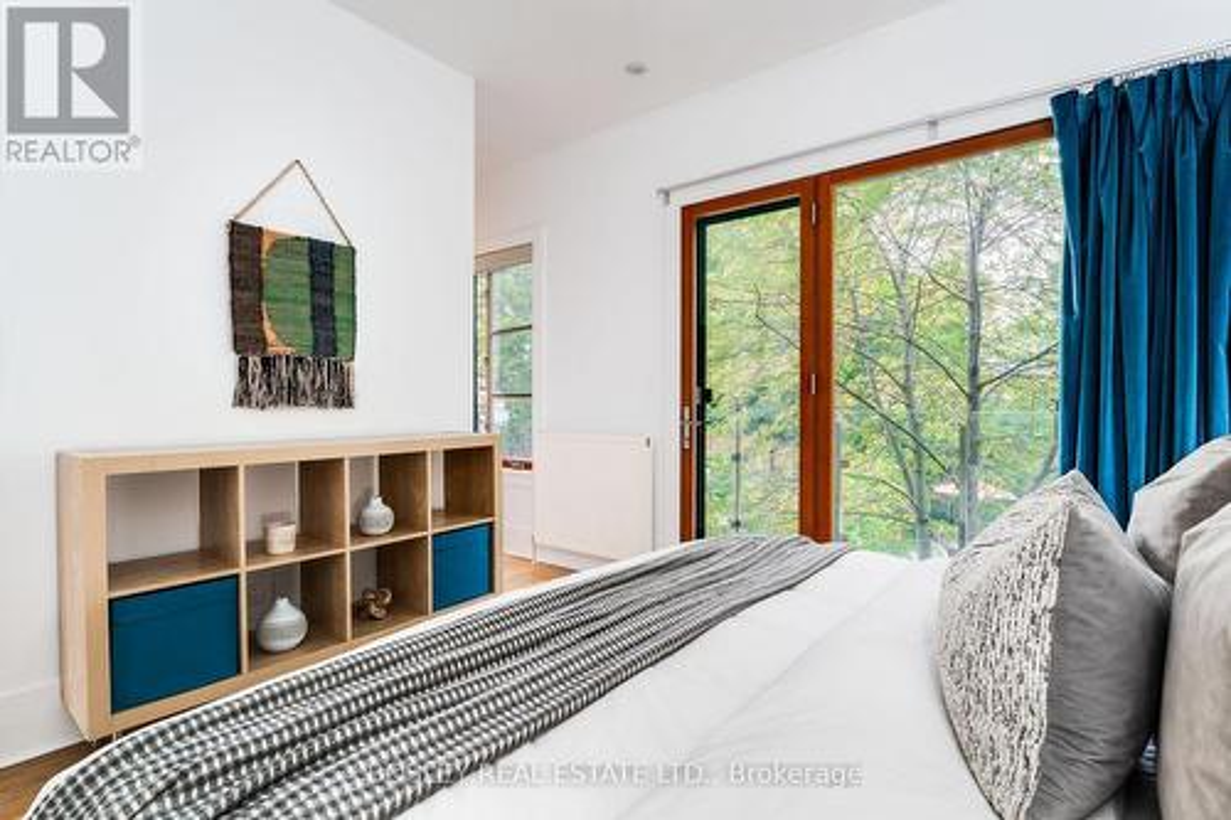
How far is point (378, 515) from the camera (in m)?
2.479
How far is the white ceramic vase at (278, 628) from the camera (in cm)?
216.9
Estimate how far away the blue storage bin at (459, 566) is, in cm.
270.1
